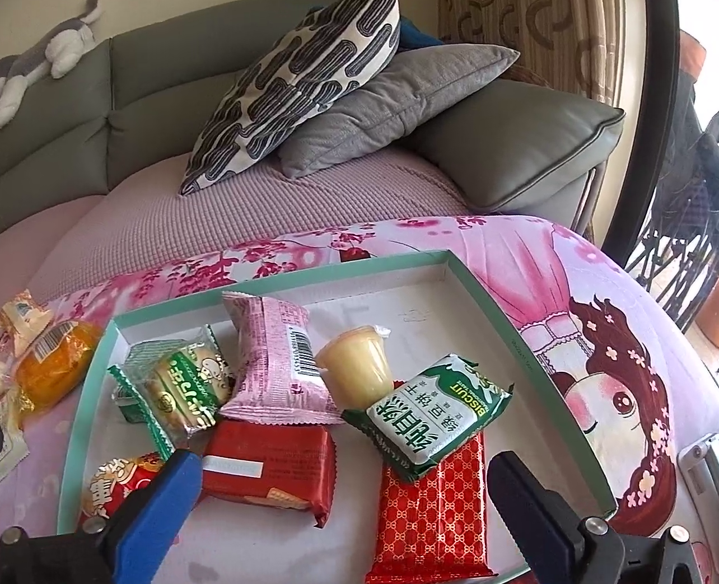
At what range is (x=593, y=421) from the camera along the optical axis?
0.177 meters

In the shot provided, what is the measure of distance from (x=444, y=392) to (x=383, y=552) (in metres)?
0.083

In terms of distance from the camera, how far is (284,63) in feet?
1.222

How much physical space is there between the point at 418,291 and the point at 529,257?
139 millimetres

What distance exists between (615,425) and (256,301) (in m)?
0.254

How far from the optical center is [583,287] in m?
0.286

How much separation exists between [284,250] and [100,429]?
0.228 m

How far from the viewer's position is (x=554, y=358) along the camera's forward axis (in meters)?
0.222

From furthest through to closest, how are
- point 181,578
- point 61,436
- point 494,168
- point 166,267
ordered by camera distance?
point 494,168 → point 166,267 → point 61,436 → point 181,578

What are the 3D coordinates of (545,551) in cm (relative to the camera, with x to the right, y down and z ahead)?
(4.8, 6.0, 5.7)

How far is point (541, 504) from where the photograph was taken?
0.220 ft

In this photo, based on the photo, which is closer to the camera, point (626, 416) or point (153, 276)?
point (626, 416)

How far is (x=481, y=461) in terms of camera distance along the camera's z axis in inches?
6.18

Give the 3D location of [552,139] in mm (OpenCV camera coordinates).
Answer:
(262, -221, 388)

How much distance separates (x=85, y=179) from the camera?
710 mm

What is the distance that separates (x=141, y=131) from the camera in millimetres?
716

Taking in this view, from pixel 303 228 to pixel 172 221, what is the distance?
7.37 inches

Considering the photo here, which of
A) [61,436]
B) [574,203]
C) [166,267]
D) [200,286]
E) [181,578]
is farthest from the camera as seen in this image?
[574,203]

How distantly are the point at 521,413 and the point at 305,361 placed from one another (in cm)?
13.5

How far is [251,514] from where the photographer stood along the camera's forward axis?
14.3 cm

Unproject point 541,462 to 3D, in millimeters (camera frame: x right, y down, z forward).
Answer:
(107, 92, 161)

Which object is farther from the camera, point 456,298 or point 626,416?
point 456,298

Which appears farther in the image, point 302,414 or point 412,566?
point 302,414
